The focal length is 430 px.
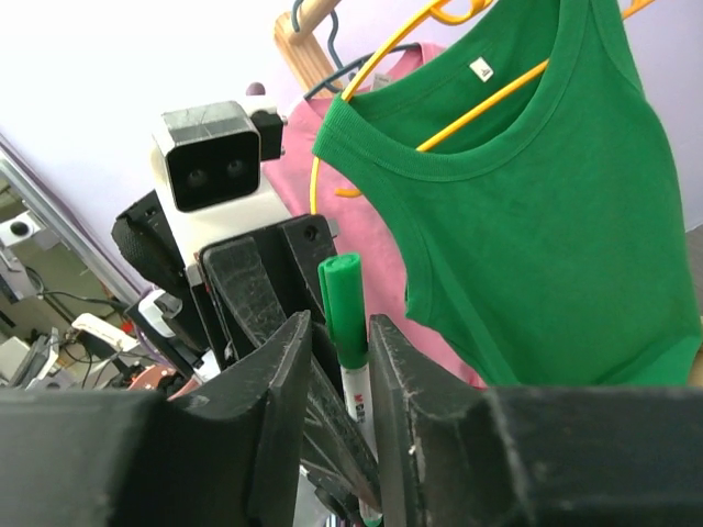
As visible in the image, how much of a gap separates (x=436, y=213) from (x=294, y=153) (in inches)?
7.73

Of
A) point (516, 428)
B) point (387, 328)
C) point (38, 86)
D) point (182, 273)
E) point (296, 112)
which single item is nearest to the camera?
point (516, 428)

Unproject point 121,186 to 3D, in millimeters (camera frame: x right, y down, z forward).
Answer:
(-358, -132, 684)

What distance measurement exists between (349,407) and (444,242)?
24.8cm

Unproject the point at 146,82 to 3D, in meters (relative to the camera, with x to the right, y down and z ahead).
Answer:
(-0.290, -0.270, 0.622)

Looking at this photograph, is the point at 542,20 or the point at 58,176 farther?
the point at 58,176

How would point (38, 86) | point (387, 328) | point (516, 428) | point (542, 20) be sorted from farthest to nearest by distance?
point (38, 86) > point (542, 20) > point (387, 328) > point (516, 428)

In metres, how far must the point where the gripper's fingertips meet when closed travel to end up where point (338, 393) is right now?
0.039

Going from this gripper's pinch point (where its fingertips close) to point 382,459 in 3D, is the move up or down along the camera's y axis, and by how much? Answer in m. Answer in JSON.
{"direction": "down", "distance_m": 0.028}

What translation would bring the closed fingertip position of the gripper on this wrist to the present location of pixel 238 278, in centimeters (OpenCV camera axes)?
(-4.3, -1.4, 3.5)

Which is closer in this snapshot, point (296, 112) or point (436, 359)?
point (296, 112)

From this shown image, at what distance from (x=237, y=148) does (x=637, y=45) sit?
711 millimetres

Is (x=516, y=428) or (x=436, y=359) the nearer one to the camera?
(x=516, y=428)

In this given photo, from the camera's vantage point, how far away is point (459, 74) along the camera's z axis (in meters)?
0.350

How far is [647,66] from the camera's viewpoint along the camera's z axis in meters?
0.646

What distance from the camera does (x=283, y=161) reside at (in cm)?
48.7

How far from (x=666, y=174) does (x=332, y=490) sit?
1.514 ft

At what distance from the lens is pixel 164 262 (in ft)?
0.865

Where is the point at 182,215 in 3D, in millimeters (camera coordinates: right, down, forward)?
(-78, -25, 206)

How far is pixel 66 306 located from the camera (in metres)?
4.166

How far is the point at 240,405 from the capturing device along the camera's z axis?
69 mm

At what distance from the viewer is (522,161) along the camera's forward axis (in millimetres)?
364

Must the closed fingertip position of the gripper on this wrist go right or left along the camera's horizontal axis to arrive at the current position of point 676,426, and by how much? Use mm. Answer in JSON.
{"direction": "right", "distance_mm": 27}

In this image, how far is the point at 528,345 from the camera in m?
0.443

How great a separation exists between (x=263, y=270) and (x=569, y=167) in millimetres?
308

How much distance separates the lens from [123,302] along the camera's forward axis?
75.2 centimetres

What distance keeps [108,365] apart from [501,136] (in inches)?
29.95
